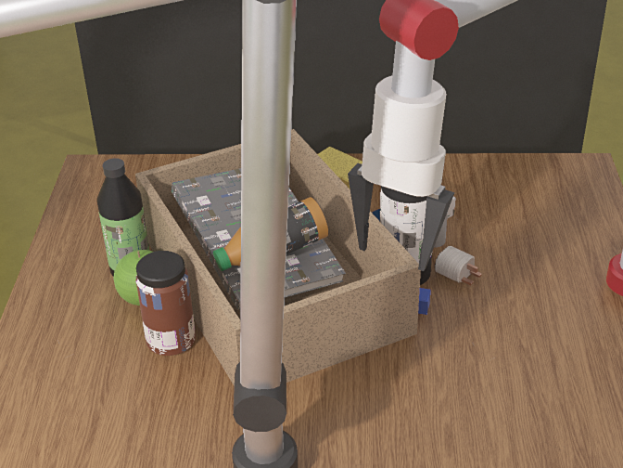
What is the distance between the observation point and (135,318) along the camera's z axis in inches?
55.53

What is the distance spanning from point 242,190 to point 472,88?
104.8 cm

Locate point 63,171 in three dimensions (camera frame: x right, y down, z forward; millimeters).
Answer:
(-423, -107, 1709)

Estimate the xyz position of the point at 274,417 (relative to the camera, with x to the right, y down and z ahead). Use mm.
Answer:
(-40, 200, 1096)

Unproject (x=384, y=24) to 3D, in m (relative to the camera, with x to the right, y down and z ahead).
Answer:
(0.070, -0.202, 0.973)

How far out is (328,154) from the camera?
1.69 meters

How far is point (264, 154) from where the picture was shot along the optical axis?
35.42 inches

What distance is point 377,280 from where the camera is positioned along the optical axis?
1279 millimetres

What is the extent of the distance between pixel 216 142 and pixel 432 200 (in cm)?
99.9

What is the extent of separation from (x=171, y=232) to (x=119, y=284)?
0.353ft

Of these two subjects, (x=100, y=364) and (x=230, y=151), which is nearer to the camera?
(x=100, y=364)

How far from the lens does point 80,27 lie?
6.046 ft

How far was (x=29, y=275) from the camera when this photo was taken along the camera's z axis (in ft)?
4.89

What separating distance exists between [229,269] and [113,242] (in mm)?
189

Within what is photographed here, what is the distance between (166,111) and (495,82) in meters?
0.63

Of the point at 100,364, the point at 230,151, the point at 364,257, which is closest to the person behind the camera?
the point at 100,364

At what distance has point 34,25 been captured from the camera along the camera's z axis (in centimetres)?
81.6

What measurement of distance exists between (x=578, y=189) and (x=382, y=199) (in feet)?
1.36

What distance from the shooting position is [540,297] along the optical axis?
1.43 m

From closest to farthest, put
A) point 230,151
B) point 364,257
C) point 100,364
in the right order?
point 100,364, point 364,257, point 230,151

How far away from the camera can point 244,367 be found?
1.07 m
